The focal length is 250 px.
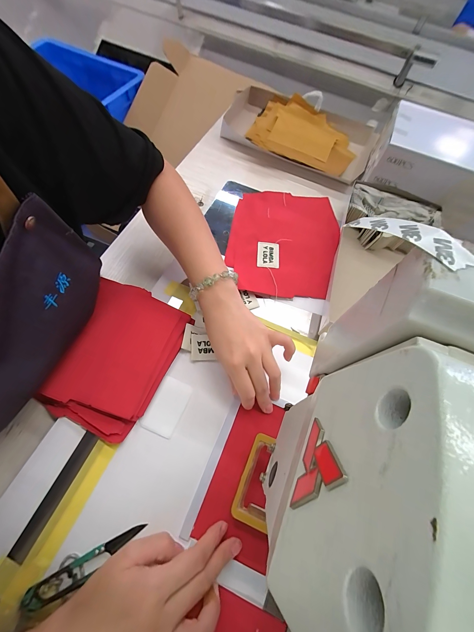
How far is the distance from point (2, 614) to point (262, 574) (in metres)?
0.232

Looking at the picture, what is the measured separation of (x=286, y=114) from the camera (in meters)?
0.549

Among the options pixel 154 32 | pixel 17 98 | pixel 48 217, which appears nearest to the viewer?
pixel 17 98

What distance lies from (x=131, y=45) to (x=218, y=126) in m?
0.646

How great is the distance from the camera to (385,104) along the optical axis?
2.846 ft

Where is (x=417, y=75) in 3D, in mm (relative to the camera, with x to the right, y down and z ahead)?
(617, -820, 838)

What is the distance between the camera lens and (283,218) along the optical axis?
43.6cm

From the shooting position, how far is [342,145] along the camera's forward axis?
577mm

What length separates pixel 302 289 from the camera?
1.244ft

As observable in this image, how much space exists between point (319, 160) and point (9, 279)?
588 mm

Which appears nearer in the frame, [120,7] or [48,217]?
[48,217]

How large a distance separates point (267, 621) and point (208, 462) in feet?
0.462

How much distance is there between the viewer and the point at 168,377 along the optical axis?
0.311 meters

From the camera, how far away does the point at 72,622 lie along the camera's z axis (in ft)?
0.631

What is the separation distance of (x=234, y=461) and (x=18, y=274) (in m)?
0.275

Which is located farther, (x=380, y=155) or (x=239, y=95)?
(x=239, y=95)

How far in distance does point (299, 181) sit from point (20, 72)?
471 millimetres

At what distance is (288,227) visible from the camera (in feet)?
1.401

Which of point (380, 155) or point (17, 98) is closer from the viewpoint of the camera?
point (17, 98)

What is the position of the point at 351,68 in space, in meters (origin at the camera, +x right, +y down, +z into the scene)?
(0.400, -0.863, 0.855)

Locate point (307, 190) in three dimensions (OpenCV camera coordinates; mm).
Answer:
(150, -267, 522)

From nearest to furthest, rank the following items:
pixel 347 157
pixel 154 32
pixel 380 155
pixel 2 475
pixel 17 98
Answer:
pixel 17 98, pixel 2 475, pixel 380 155, pixel 347 157, pixel 154 32

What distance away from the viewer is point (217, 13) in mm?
800
